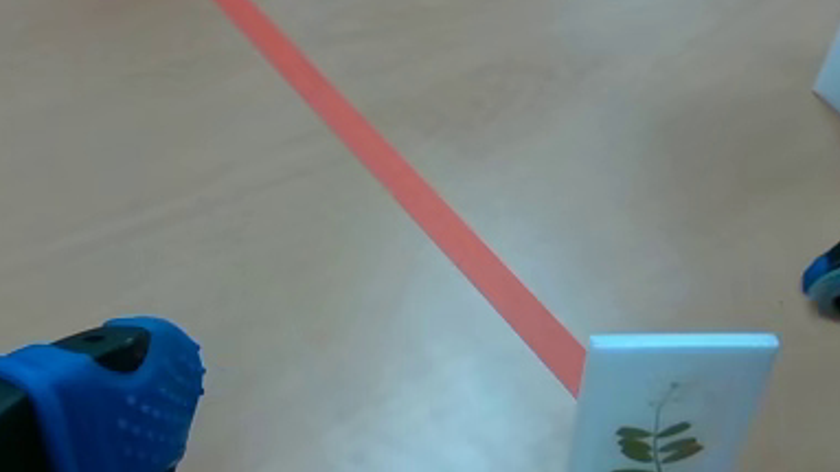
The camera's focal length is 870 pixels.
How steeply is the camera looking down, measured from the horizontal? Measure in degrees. 48
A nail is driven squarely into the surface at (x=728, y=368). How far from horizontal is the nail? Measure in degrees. 12
